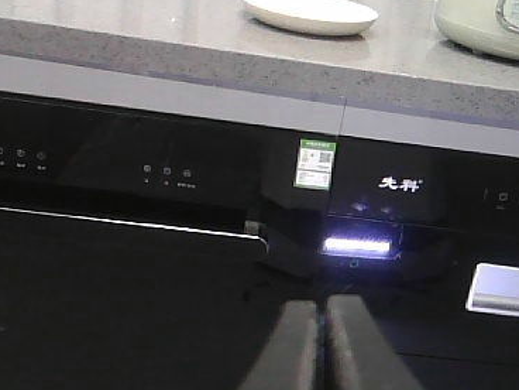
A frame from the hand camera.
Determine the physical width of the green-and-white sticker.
Edge to edge, the green-and-white sticker spans 4.4 cm.

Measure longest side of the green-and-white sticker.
End to end, the green-and-white sticker spans about 6.4 cm.

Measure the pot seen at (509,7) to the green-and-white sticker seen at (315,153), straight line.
The segment joining the pot seen at (509,7) and the green-and-white sticker seen at (315,153) has a length of 33.6 cm.

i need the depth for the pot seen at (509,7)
The range from the camera to the pot seen at (509,7) is 94.6 cm.

